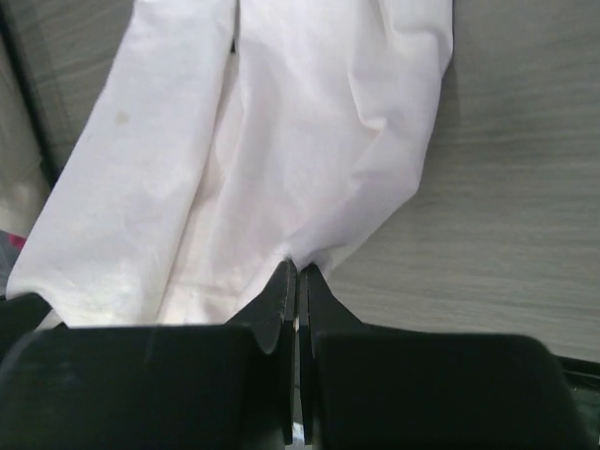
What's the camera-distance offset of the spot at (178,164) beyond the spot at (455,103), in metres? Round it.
Around 0.03 meters.

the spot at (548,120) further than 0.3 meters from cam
No.

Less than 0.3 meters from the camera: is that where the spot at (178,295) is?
Yes.

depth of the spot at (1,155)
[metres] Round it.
Around 0.39 meters.

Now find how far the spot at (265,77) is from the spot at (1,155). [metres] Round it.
Around 0.32 meters.

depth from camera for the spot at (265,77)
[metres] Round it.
Around 0.23 meters.

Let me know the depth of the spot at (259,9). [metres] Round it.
Around 0.23 meters.

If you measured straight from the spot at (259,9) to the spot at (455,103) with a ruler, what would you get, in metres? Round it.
Around 0.13 meters.

